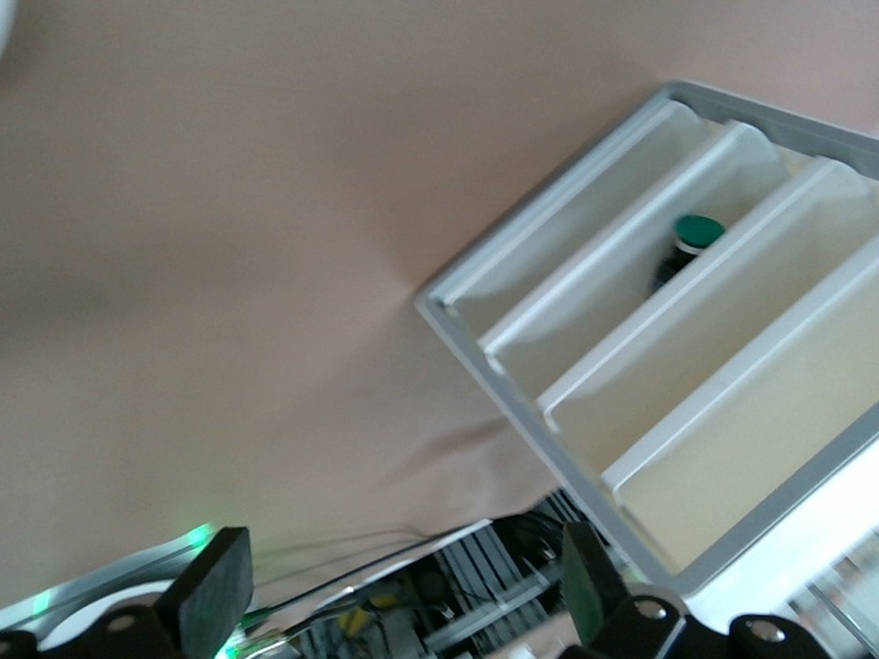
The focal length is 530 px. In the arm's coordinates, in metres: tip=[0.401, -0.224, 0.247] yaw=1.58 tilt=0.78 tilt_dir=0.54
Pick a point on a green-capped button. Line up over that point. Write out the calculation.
Green-capped button: at (698, 234)
Going straight down, the gripper lands at: (244, 195)
Gap right in the image ≈ 0.297 m
Gap up in the image ≈ -0.057 m
Image right, in the arm's axes = (cos(yaw), sin(yaw)) = (cos(1.58), sin(1.58)) = (-0.009, 1.000)
Image up, in the arm's axes = (-sin(yaw), cos(yaw)) = (-1.000, -0.009)
Move = gap right × image right + gap up × image up = 0.297 × (-0.009, 1.000) + (-0.057) × (-1.000, -0.009) = (0.054, 0.298) m
New position = tip + move = (0.401, -0.224) + (0.054, 0.298) = (0.455, 0.074) m
Distance to move = √(0.054² + 0.298²) = 0.303 m
Lined up before the move (within 0.02 m)? 0.303 ≥ 0.02, so no
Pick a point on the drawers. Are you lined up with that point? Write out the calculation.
Drawers: at (658, 345)
Going straight down, the gripper lands at: (244, 195)
Gap right in the image ≈ 0.209 m
Gap up in the image ≈ -0.082 m
Image right, in the arm's axes = (cos(yaw), sin(yaw)) = (cos(1.58), sin(1.58)) = (-0.009, 1.000)
Image up, in the arm's axes = (-sin(yaw), cos(yaw)) = (-1.000, -0.009)
Move = gap right × image right + gap up × image up = 0.209 × (-0.009, 1.000) + (-0.082) × (-1.000, -0.009) = (0.080, 0.210) m
New position = tip + move = (0.401, -0.224) + (0.080, 0.210) = (0.481, -0.014) m
Distance to move = √(0.080² + 0.210²) = 0.225 m
Lined up (within 0.02 m)? 0.225 ≥ 0.02, so no
